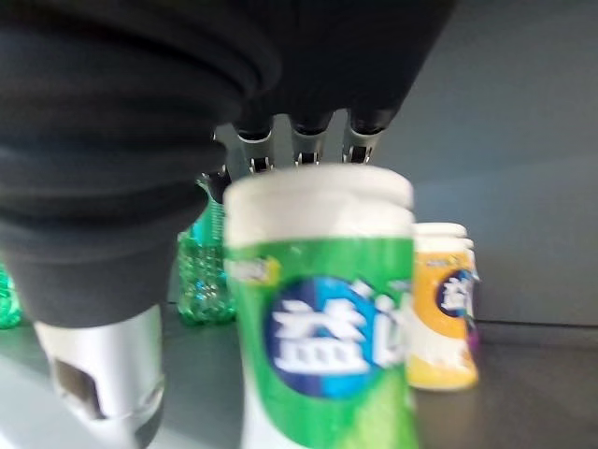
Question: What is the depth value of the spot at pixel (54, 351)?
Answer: The spot at pixel (54, 351) sits about 0.061 metres away.

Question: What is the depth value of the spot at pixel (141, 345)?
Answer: The spot at pixel (141, 345) sits about 0.067 metres away.

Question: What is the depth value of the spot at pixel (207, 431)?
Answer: The spot at pixel (207, 431) sits about 0.121 metres away.

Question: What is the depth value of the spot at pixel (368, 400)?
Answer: The spot at pixel (368, 400) sits about 0.072 metres away.

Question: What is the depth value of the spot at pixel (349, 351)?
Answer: The spot at pixel (349, 351) sits about 0.072 metres away.

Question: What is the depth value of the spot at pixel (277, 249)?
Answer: The spot at pixel (277, 249) sits about 0.074 metres away.

